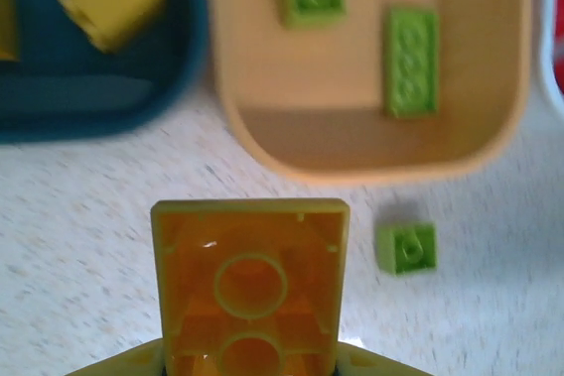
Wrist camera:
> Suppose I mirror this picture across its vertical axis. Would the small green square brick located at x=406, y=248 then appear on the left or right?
left
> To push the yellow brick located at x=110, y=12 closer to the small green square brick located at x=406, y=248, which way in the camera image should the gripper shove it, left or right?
right
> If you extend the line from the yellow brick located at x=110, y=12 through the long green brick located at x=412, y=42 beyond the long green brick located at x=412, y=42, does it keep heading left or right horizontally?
right
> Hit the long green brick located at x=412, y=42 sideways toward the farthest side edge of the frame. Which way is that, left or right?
left
